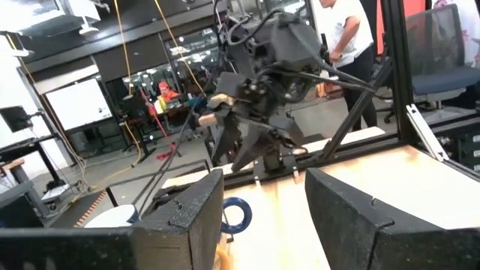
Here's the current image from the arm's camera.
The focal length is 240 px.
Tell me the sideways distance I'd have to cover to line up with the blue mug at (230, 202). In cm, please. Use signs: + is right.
-3.0
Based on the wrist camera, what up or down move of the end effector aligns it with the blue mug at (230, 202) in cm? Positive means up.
-18.5
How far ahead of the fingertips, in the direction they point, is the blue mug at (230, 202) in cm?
24.7
